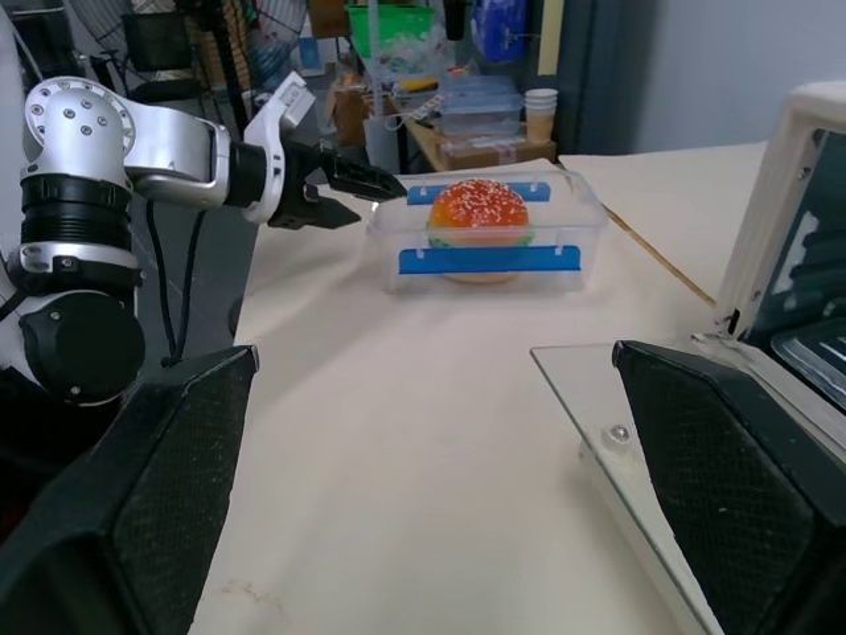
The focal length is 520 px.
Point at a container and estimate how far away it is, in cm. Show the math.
Pixel: (550, 258)
Edge pixels: (368, 233), (602, 230)
Apparent size = √((602 − 368)² + (233 − 230)²) = 234 px
True size ≈ 18.5 cm
Depth = focal length × true size ÷ apparent size = 520 × 18.5 ÷ 234 = 41.1 cm
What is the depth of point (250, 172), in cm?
37.9
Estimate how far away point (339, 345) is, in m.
0.401
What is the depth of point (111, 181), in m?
0.313
